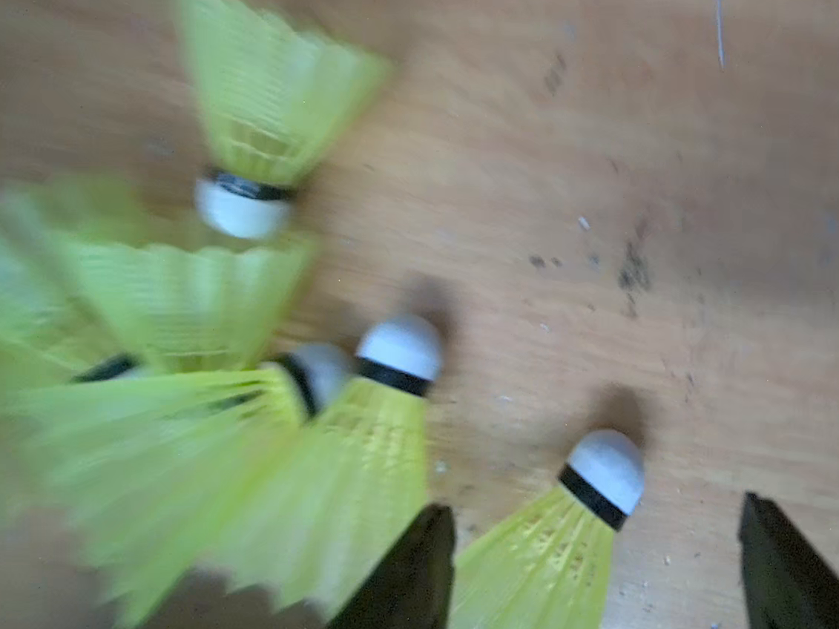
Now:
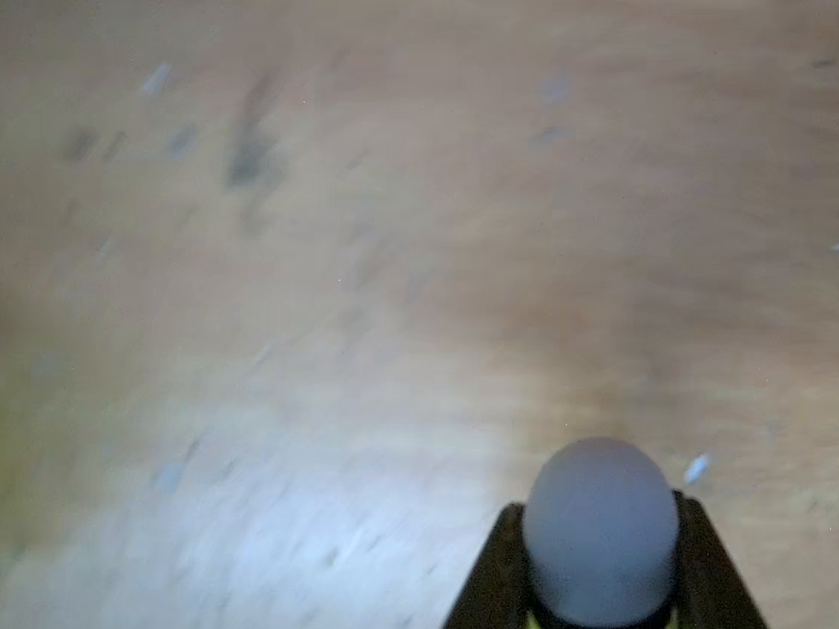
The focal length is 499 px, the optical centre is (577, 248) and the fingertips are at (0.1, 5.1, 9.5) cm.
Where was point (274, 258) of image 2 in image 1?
[642, 337]
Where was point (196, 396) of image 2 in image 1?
[589, 426]
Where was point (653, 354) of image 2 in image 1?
out of view
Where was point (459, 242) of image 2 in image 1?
[763, 331]
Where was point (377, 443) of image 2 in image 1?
[705, 477]
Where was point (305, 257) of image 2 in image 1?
[661, 337]
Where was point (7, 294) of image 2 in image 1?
[487, 353]
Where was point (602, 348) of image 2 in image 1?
out of view
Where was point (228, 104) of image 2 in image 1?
[620, 240]
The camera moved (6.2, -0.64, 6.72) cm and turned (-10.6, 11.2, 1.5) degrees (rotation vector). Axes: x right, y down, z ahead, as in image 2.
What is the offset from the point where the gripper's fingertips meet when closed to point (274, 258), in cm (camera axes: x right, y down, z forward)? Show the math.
In image 1: (642, 337)
Lens distortion: small
Corrected for the turn = (642, 337) rotated by (10.6, -11.2, -1.5) degrees = (545, 243)
Disparity in x = 545 - 274 = 271 px
Pixels from centre = 545 - 577 = -32 px
Depth = (focal length · move right - pixels from centre · move ahead) / disparity = (499 · 6.2 - (-32) · 6.72) / 271 = (3093.8 - (-215.04)) / 271 = 3308.84 / 271 = 12.2 cm
Right of the camera = (x - centre x) · depth / focal length = (274 - 577) · 12.2 / 499 = -7.4 cm
Down from the camera = (y - centre y) · depth / focal length = (258 - 248) · 12.2 / 499 = 0.2 cm
Offset = (right, down, depth) - fingertips = (-7.4, 0.2, 12.2) - (0.1, 5.1, 9.5) = (-7.5, -4.9, 2.7) cm
Between the fingers? no
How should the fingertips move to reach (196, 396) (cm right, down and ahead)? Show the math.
In image 1: (589, 426)
Lens distortion: small
Corrected for the turn = (589, 426) rotated by (10.6, -11.2, -1.5) degrees = (495, 330)
Disparity in x = 495 - 196 = 299 px
Pixels from centre = 495 - 577 = -82 px
Depth = (focal length · move right - pixels from centre · move ahead) / disparity = (499 · 6.2 - (-82) · 6.72) / 299 = (3093.8 - (-551.04)) / 299 = 3644.84 / 299 = 12.2 cm
Right of the camera ≈ -9.4 cm
Down from the camera ≈ 3.4 cm
Offset = (right, down, depth) - fingertips = (-9.4, 3.4, 12.2) - (0.1, 5.1, 9.5) = (-9.5, -1.7, 2.7) cm
Between the fingers? no
